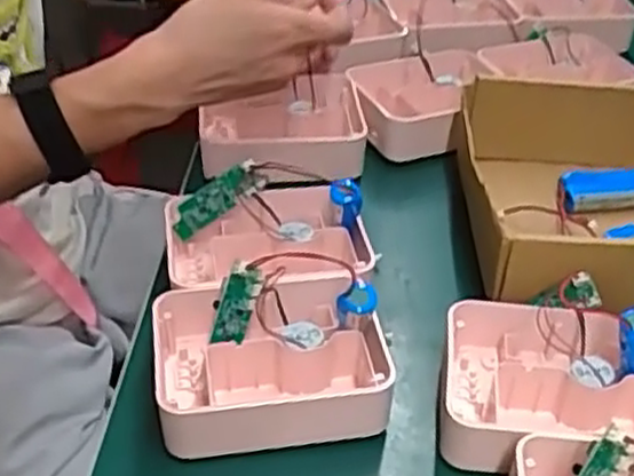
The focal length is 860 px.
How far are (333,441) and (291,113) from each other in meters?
0.300

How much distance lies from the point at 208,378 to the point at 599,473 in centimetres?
21.7

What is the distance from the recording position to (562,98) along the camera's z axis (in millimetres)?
678

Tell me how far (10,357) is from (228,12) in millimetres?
345

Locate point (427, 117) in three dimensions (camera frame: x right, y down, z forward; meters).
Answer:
(0.087, -0.094, 0.683)

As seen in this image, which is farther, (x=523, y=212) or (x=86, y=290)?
(x=86, y=290)

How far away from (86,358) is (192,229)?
19.9cm

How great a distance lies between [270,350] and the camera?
0.481m

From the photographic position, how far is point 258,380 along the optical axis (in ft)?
1.615

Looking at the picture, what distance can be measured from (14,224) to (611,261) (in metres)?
0.484

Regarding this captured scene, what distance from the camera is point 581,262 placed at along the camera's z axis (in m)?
0.508

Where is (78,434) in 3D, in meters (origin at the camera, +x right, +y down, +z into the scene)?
(-0.187, 0.154, 0.672)

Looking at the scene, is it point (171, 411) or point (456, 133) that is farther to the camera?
point (456, 133)

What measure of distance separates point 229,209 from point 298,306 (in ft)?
0.319

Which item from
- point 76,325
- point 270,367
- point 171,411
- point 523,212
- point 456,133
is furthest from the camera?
point 76,325

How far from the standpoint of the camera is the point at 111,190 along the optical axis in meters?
0.891

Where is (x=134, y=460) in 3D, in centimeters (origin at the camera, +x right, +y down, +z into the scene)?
(-9.9, 12.0, 46.2)

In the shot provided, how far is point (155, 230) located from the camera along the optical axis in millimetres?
846

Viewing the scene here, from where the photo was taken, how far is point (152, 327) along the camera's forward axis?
498mm

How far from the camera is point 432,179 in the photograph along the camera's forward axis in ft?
2.343

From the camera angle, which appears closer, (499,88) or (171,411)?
(171,411)

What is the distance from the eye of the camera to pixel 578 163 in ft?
2.282

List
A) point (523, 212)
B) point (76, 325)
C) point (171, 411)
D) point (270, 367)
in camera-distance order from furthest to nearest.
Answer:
point (76, 325)
point (523, 212)
point (270, 367)
point (171, 411)
